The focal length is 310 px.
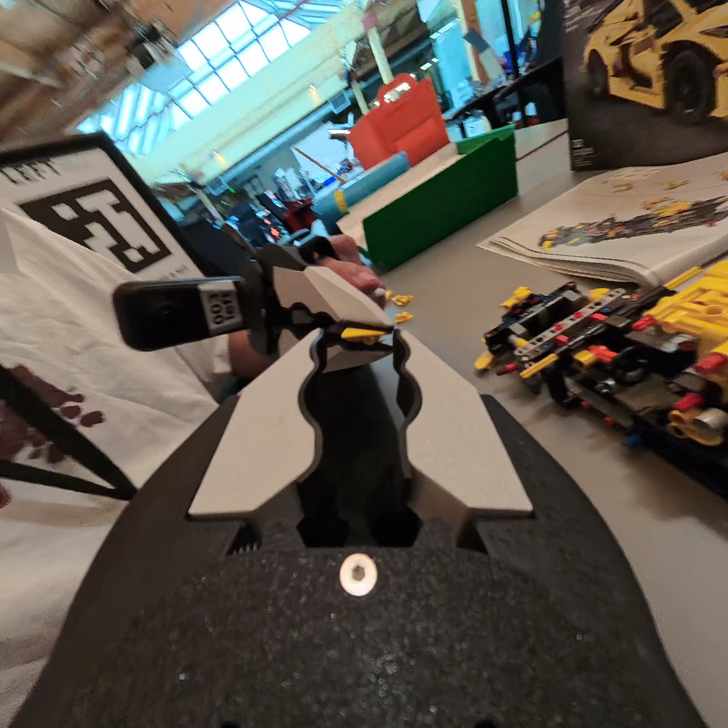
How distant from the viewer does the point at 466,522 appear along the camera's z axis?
0.206 ft

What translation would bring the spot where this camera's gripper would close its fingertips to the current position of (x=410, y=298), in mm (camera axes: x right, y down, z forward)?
(66, -76, 275)

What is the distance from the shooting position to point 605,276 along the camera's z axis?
26.2 centimetres

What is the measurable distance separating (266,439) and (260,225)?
16.103ft

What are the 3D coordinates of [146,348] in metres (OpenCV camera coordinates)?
(-0.143, -0.010, 0.200)

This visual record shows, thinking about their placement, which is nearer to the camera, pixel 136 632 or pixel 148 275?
pixel 136 632

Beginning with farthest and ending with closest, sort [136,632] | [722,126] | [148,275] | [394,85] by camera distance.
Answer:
1. [394,85]
2. [148,275]
3. [722,126]
4. [136,632]

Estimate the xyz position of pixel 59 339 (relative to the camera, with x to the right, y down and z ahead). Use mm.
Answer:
(-250, -20, 250)

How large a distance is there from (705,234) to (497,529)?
312 mm

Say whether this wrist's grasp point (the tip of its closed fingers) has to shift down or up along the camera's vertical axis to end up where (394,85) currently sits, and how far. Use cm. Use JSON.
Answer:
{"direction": "up", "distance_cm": 105.8}

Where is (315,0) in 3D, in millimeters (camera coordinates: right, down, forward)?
(-757, -5696, 4782)

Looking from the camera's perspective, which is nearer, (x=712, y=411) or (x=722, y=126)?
(x=712, y=411)

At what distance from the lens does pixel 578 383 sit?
198 mm

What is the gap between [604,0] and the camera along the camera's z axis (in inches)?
13.49

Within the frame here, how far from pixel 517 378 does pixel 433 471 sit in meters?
0.198

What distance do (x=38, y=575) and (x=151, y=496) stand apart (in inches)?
7.57

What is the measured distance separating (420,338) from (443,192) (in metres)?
0.303

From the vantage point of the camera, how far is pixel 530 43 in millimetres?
3145

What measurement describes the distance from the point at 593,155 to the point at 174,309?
584mm

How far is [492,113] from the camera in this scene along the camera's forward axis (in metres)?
1.362

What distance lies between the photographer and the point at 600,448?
0.173 metres

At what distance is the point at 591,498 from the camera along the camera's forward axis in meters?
0.157

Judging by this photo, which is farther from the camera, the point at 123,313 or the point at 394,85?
the point at 394,85

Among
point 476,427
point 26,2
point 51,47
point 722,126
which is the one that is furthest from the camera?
point 51,47

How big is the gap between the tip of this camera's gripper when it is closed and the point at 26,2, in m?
5.587

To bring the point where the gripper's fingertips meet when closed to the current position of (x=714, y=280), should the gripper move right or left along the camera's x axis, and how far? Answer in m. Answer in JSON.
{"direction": "right", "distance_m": 0.162}

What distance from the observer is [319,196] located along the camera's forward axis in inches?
117.56
